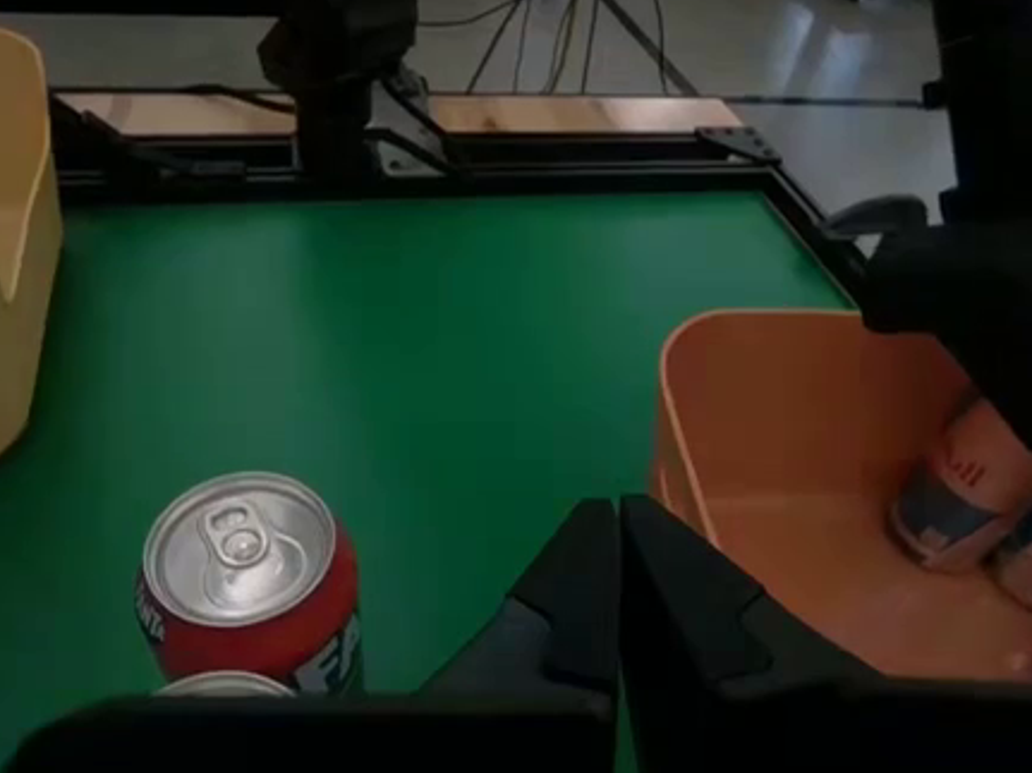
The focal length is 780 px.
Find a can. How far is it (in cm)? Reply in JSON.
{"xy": [245, 582], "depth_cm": 22.3}
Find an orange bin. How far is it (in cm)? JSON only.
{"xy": [810, 403], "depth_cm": 37.8}
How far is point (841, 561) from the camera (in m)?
0.398
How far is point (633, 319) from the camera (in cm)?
52.9
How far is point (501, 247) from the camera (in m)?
0.572
